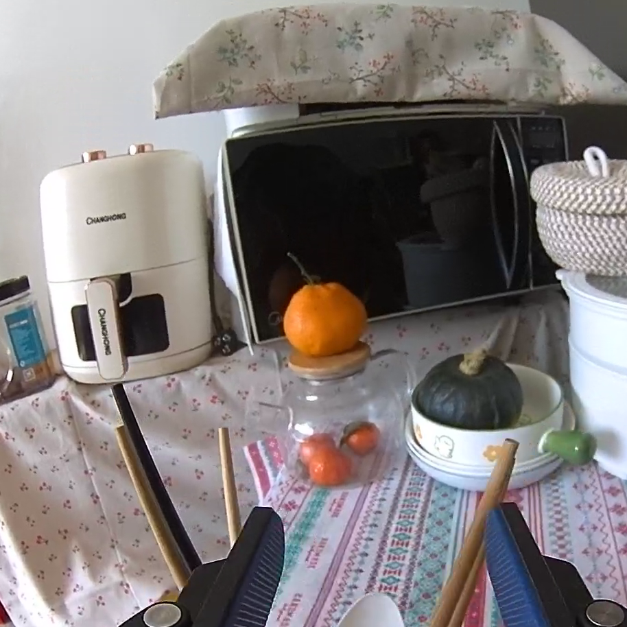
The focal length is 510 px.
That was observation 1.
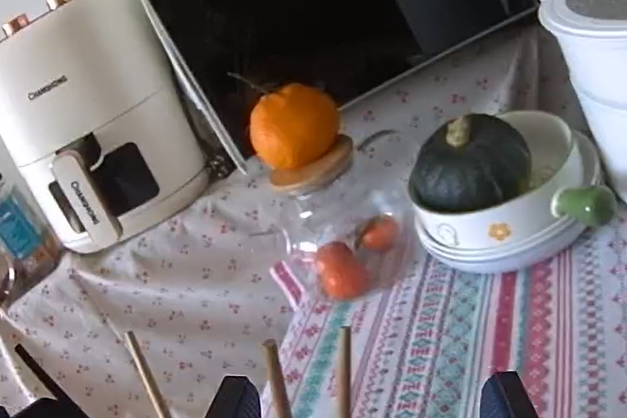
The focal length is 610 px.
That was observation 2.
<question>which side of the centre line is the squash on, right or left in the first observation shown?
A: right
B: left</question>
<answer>A</answer>
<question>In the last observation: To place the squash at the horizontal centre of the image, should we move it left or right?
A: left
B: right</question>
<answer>A</answer>
